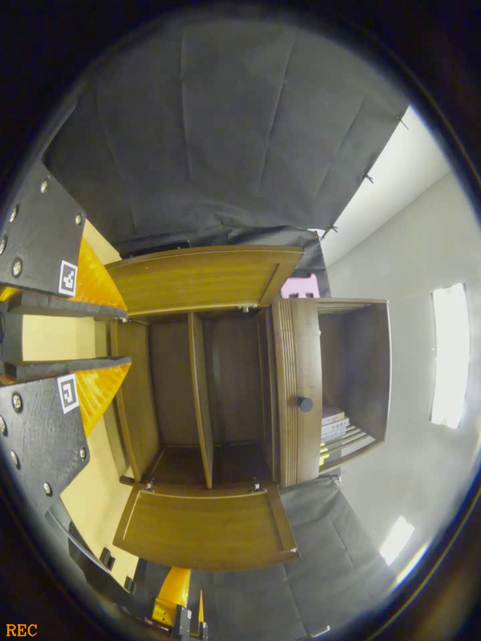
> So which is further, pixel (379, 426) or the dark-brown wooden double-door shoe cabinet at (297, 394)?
Pixel (379, 426).
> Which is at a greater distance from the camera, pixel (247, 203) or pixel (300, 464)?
Pixel (247, 203).
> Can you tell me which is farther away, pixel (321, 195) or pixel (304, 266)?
Pixel (304, 266).
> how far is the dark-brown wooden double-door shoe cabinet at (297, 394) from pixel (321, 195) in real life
204.5 centimetres.
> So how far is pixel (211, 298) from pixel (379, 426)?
103.7 centimetres.
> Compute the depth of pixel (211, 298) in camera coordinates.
57.4 centimetres.
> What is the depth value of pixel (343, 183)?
161.6 centimetres.
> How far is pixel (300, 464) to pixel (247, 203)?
197.2 centimetres.
